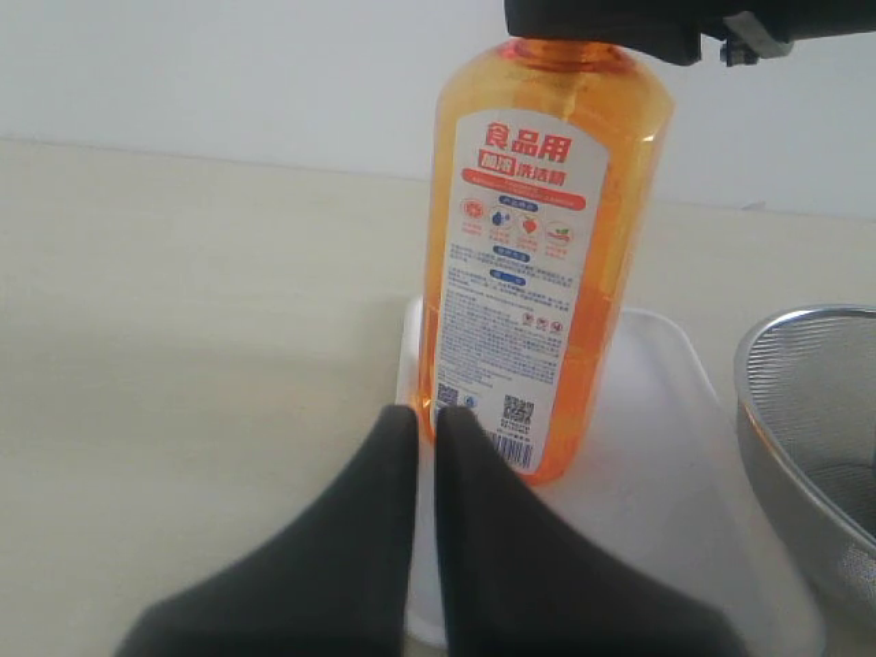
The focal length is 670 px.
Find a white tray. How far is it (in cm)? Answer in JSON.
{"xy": [654, 489], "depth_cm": 35.1}
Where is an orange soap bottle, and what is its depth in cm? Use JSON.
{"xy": [552, 123], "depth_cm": 25.0}
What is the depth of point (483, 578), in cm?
6.4
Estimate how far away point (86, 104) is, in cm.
59.4
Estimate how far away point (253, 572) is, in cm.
6.4
